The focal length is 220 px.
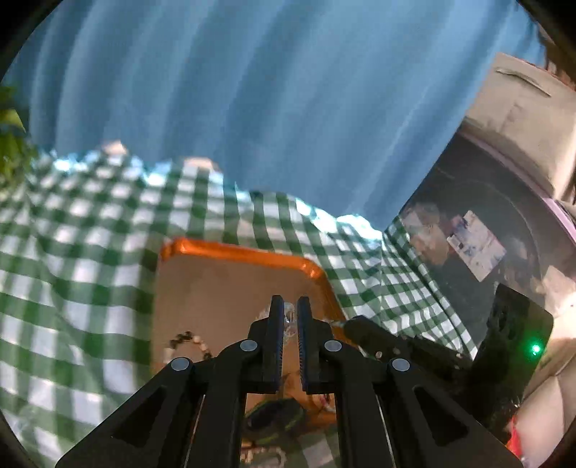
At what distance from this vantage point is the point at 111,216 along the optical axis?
24.5cm

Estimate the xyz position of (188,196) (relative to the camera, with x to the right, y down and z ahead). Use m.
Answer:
(-0.180, -0.083, 0.364)

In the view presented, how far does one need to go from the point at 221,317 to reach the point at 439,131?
60.4 cm

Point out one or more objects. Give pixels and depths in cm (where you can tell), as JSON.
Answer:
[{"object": "orange tray", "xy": [234, 252], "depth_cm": 31.1}, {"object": "clear crystal bead bracelet", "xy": [288, 319]}, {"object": "round mirror", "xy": [486, 252]}]

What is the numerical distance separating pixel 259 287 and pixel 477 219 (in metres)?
0.550

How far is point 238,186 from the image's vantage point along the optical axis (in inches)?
17.24

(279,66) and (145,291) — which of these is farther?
(279,66)

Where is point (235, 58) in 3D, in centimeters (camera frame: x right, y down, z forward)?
(-9.5, -33.0, 28.3)

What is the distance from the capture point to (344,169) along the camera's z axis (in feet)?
1.471

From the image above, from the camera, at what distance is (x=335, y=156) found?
0.423 m

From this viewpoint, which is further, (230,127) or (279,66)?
(230,127)

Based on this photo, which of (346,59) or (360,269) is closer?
(346,59)

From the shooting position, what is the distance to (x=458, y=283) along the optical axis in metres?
0.453

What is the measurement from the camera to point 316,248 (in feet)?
1.405

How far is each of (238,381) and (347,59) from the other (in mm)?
445

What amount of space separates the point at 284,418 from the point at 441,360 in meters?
0.132

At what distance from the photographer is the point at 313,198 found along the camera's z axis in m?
0.488

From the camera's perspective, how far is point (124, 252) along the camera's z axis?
0.733 ft
